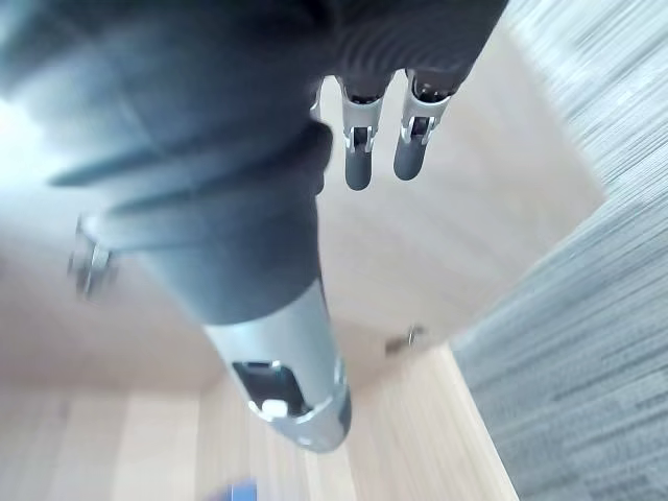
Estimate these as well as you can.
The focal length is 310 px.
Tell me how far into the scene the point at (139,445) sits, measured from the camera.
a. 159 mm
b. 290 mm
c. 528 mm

c. 528 mm

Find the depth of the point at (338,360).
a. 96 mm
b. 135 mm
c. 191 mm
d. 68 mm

d. 68 mm

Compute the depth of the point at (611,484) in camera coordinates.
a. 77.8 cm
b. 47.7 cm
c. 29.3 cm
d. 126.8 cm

b. 47.7 cm

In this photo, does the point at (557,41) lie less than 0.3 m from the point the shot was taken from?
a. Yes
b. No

b. No

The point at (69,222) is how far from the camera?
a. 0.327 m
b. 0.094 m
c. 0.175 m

a. 0.327 m

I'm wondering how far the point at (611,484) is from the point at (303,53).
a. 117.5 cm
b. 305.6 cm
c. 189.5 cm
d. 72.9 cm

d. 72.9 cm

